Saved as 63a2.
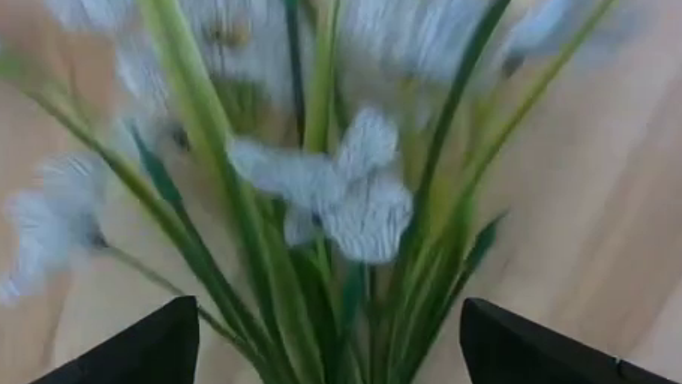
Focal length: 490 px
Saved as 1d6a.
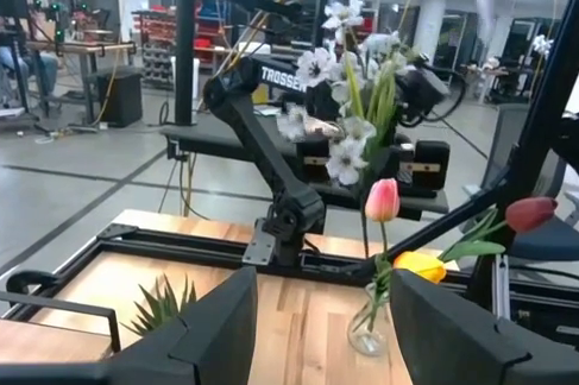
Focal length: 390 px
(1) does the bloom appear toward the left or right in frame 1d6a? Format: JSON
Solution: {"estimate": "right"}
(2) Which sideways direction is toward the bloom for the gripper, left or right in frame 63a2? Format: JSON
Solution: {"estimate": "left"}
